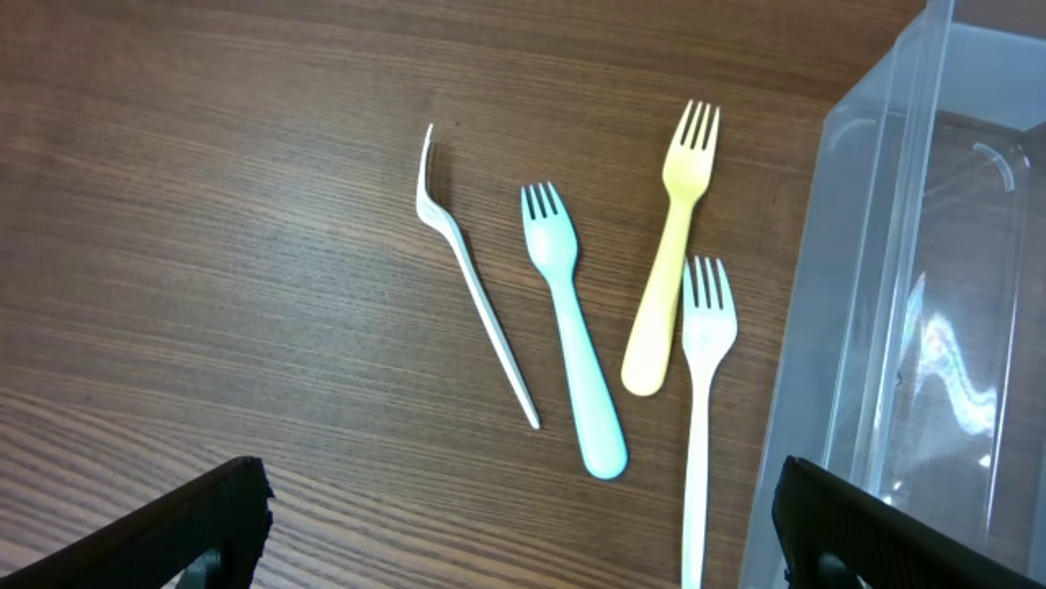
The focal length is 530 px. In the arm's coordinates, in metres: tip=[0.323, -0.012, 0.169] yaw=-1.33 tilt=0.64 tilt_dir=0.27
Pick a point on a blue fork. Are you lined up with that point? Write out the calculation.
Blue fork: pixel (546, 220)
Spot straight below the gripper: (528, 426)
Error right in the picture ~ 0.008 m
Error up in the picture ~ 0.105 m
Picture right, in the arm's axes = (cos(yaw), sin(yaw)) = (cos(-1.33), sin(-1.33)) = (0.238, -0.971)
Picture up, in the arm's axes = (-sin(yaw), cos(yaw)) = (0.971, 0.238)
Move = error right * picture right + error up * picture up = 0.008 * (0.238, -0.971) + 0.105 * (0.971, 0.238) = (0.104, 0.017) m
Goal = tip + move = (0.323, -0.012) + (0.104, 0.017) = (0.427, 0.005) m
Length of the move = sqrt(0.104**2 + 0.017**2) = 0.105 m
Lined up (within 0.02 m)? 0.105 >= 0.02, so no
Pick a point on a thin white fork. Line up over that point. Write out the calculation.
Thin white fork: pixel (710, 313)
Spot straight below the gripper: (528, 426)
Error right in the picture ~ 0.091 m
Error up in the picture ~ 0.057 m
Picture right, in the arm's axes = (cos(yaw), sin(yaw)) = (cos(-1.33), sin(-1.33)) = (0.238, -0.971)
Picture up, in the arm's axes = (-sin(yaw), cos(yaw)) = (0.971, 0.238)
Move = error right * picture right + error up * picture up = 0.091 * (0.238, -0.971) + 0.057 * (0.971, 0.238) = (0.077, -0.075) m
Goal = tip + move = (0.323, -0.012) + (0.077, -0.075) = (0.400, -0.087) m
Length of the move = sqrt(0.077**2 + (-0.075)**2) = 0.107 m
Lined up already (within 0.02 m)? 0.107 >= 0.02, so no
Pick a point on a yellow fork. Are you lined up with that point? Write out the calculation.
Yellow fork: pixel (692, 152)
Spot straight below the gripper: (528, 426)
Error right in the picture ~ 0.087 m
Error up in the picture ~ 0.145 m
Picture right, in the arm's axes = (cos(yaw), sin(yaw)) = (cos(-1.33), sin(-1.33)) = (0.238, -0.971)
Picture up, in the arm's axes = (-sin(yaw), cos(yaw)) = (0.971, 0.238)
Move = error right * picture right + error up * picture up = 0.087 * (0.238, -0.971) + 0.145 * (0.971, 0.238) = (0.162, -0.050) m
Goal = tip + move = (0.323, -0.012) + (0.162, -0.050) = (0.485, -0.062) m
Length of the move = sqrt(0.162**2 + (-0.050)**2) = 0.170 m
Lined up (within 0.02 m)? 0.170 >= 0.02, so no
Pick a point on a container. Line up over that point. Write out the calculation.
Container: pixel (909, 393)
Spot straight below the gripper: (528, 426)
Error right in the picture ~ 0.196 m
Error up in the picture ~ 0.018 m
Picture right, in the arm's axes = (cos(yaw), sin(yaw)) = (cos(-1.33), sin(-1.33)) = (0.238, -0.971)
Picture up, in the arm's axes = (-sin(yaw), cos(yaw)) = (0.971, 0.238)
Move = error right * picture right + error up * picture up = 0.196 * (0.238, -0.971) + 0.018 * (0.971, 0.238) = (0.064, -0.186) m
Goal = tip + move = (0.323, -0.012) + (0.064, -0.186) = (0.387, -0.198) m
Length of the move = sqrt(0.064**2 + (-0.186)**2) = 0.197 m
Lined up already (within 0.02 m)? 0.197 >= 0.02, so no
